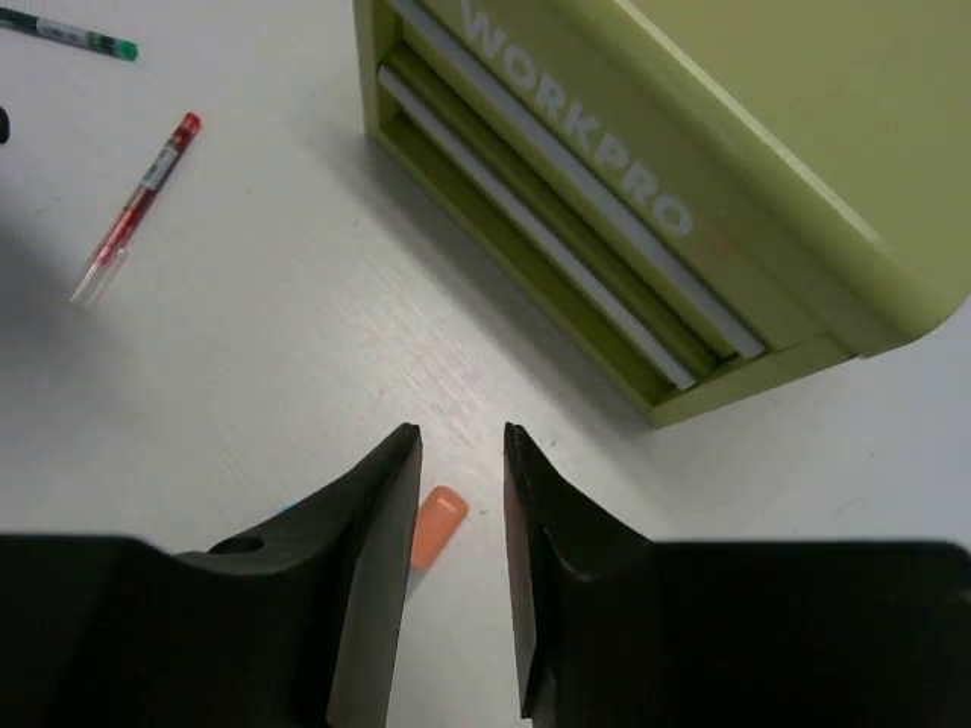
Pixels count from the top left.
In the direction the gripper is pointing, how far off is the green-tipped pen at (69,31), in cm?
33.0 centimeters ahead.
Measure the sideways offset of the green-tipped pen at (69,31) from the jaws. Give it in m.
Maybe 0.267 meters left.
